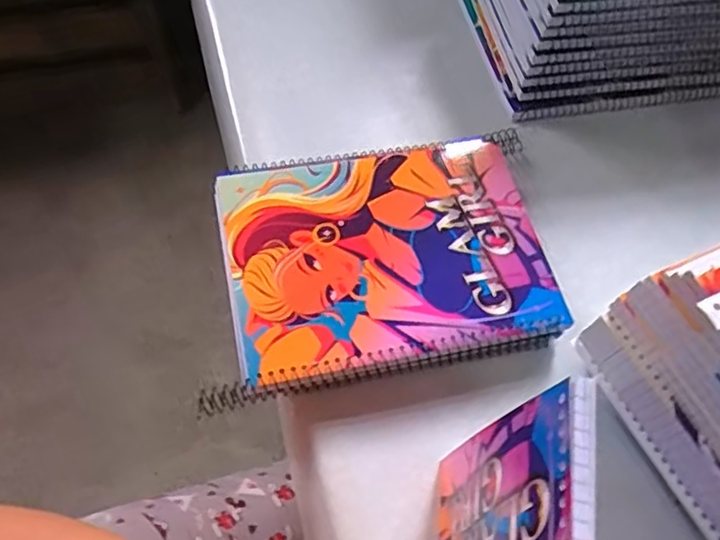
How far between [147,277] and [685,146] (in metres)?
1.08

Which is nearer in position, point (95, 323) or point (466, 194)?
point (466, 194)

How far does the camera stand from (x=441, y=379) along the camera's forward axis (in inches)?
15.05

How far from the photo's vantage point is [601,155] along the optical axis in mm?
486

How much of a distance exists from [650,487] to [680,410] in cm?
6.1

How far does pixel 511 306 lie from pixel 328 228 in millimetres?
124

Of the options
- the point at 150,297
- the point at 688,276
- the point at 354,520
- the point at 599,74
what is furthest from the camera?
the point at 150,297

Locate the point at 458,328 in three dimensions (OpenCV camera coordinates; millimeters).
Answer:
(59, 35, 373)

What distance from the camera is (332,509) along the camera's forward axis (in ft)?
1.13

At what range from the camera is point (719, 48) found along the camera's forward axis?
0.48 m

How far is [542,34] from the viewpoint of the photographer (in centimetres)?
43.6

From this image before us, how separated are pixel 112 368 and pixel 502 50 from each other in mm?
951

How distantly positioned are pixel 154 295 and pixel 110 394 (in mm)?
217

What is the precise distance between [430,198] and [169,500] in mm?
317

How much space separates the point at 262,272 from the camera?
1.248ft

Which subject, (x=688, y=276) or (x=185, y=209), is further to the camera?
(x=185, y=209)

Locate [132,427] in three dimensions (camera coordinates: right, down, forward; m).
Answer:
(-0.421, 0.292, 1.171)

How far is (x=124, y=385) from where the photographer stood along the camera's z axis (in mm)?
1172

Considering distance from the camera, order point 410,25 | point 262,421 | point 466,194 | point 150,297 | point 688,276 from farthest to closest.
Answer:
point 150,297, point 262,421, point 410,25, point 466,194, point 688,276

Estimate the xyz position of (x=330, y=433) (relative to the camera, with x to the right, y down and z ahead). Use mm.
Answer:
(-17, 94, 362)

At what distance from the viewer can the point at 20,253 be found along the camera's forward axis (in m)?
1.28

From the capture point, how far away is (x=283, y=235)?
395mm

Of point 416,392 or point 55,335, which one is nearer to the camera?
point 416,392
